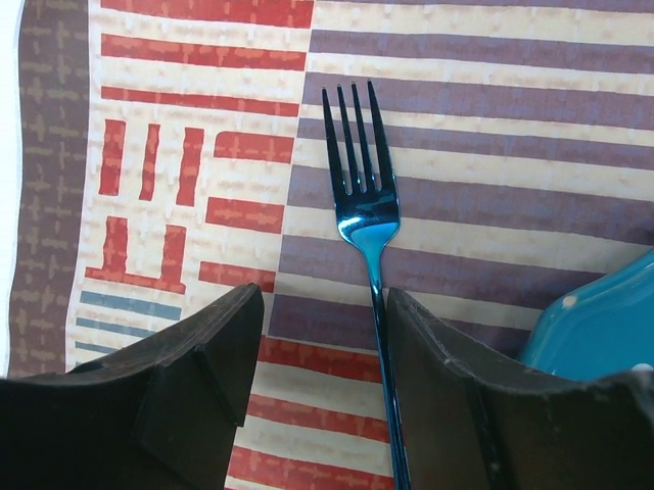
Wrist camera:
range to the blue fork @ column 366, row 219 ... 14.7 cm
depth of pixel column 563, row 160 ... 13.9 cm
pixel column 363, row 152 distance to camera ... 14.9 cm
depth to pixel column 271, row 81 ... 15.4 cm
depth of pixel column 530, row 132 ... 14.1 cm
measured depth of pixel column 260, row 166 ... 15.6 cm
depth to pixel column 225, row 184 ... 15.9 cm
